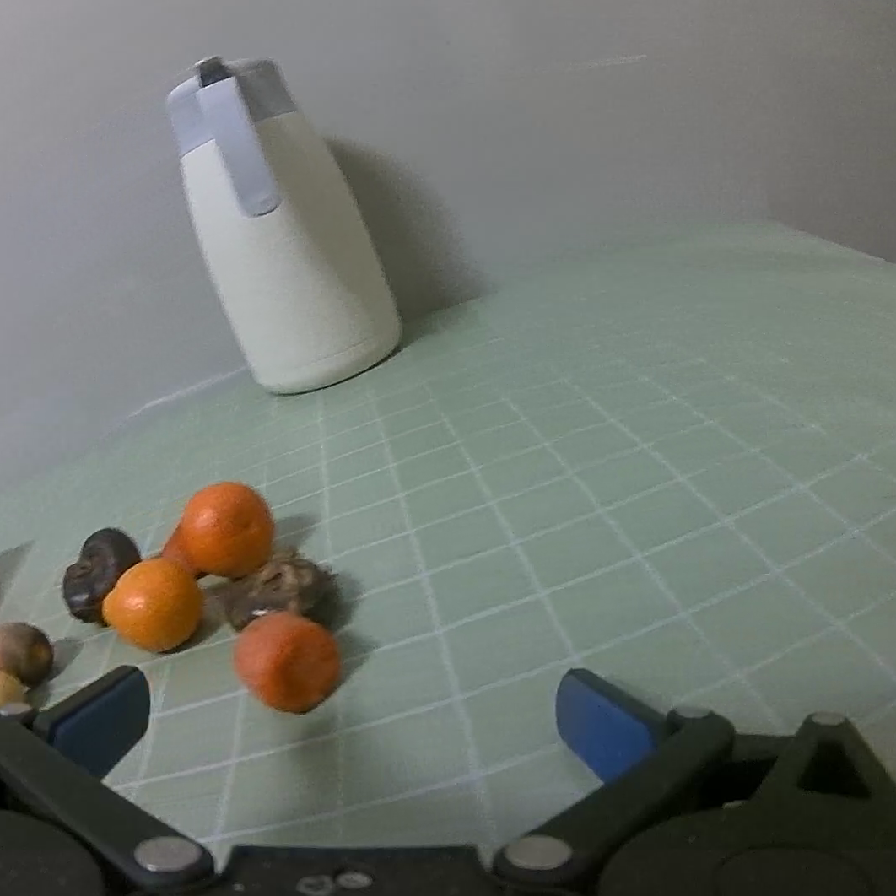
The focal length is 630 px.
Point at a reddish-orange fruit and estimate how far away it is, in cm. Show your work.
Pixel: (288, 661)
Endpoints: (251, 622), (326, 698)
Apparent size = sqrt((326 - 251)^2 + (698 - 622)^2) = 107 px
Physical size: about 3.5 cm
Depth = focal length * physical size / apparent size = 630 * 3.5 / 107 = 20.6 cm
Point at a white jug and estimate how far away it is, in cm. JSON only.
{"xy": [288, 250], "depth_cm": 42.0}
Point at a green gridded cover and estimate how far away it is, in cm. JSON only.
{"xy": [742, 475], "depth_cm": 21.6}
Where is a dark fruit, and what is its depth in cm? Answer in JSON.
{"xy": [110, 551], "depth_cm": 29.7}
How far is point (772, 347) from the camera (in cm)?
29.0
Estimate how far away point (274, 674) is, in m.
0.19
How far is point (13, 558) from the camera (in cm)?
42.6
